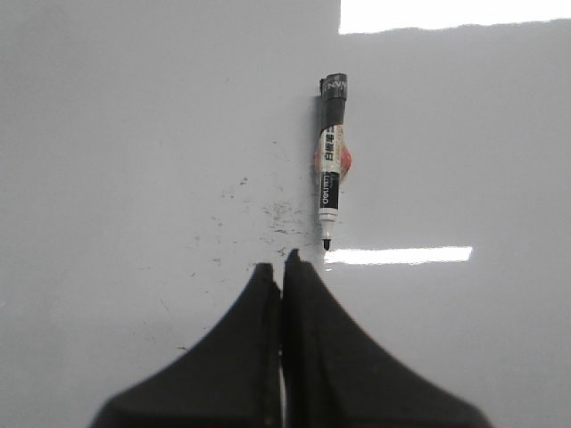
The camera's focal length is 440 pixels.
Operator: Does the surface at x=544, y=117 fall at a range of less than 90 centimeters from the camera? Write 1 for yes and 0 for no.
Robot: 1
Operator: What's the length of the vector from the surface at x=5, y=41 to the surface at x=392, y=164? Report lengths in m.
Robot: 0.341 meters
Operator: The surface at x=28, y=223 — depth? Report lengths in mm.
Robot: 347 millimeters
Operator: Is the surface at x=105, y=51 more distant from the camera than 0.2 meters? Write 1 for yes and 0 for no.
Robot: 1
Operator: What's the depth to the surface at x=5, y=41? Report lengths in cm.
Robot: 37.4 centimeters
